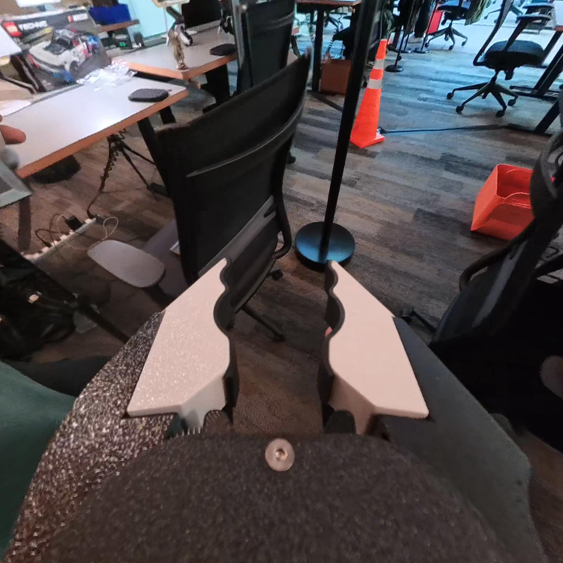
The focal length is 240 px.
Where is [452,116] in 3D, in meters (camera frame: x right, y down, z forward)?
(1.849, -1.776, 2.645)

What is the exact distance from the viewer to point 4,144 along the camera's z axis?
25.1 centimetres

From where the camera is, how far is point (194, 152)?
0.361m

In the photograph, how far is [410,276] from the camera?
1445 mm

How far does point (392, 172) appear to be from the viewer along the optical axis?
207.0 centimetres

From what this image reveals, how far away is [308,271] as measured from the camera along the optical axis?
148.5 cm

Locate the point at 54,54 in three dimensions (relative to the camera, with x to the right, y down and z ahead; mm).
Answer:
(-1156, -1159, 1261)

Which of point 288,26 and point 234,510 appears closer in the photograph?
point 234,510

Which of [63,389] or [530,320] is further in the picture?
[530,320]

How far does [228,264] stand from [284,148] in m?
0.674

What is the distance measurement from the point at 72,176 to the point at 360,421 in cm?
297.9

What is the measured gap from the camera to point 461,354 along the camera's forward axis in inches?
26.12

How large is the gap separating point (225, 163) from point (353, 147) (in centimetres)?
234.6

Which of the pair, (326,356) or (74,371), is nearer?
(326,356)

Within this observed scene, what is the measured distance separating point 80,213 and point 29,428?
7.270 feet

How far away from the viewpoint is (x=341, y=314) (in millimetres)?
93

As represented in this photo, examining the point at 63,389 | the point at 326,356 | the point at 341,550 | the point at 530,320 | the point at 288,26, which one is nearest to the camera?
the point at 341,550

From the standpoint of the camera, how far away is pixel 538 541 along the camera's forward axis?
0.042 m

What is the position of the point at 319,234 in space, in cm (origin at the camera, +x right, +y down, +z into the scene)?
(24.8, -30.1, 155.6)

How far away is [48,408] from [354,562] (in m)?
0.336

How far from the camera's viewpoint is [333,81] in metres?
3.012

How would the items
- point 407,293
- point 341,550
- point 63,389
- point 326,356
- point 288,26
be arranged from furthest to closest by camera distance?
point 288,26 → point 407,293 → point 63,389 → point 326,356 → point 341,550

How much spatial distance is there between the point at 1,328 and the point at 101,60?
1512 mm
